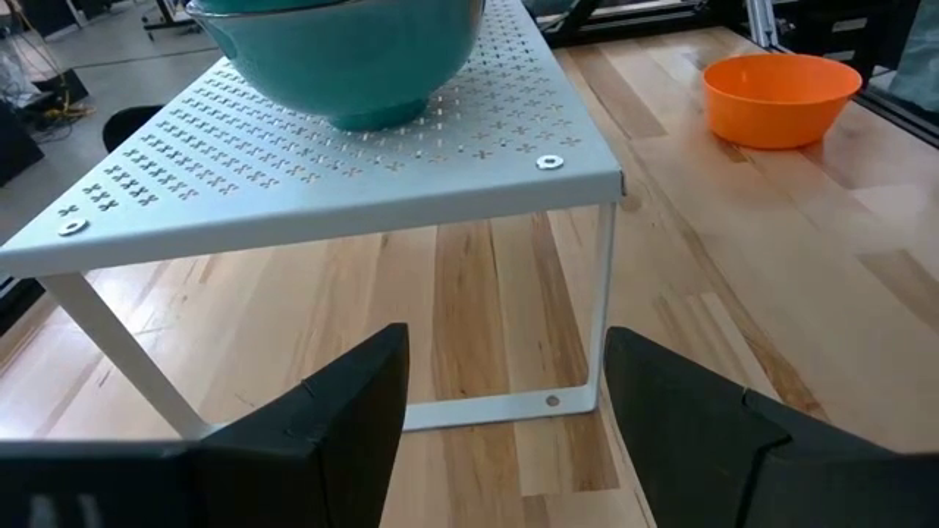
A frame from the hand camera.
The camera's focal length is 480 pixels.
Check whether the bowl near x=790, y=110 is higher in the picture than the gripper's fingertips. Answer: yes
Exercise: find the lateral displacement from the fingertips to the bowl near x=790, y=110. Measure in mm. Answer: right by 238
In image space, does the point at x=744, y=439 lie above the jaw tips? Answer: no
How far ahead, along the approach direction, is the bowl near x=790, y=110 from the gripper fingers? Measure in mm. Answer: 295
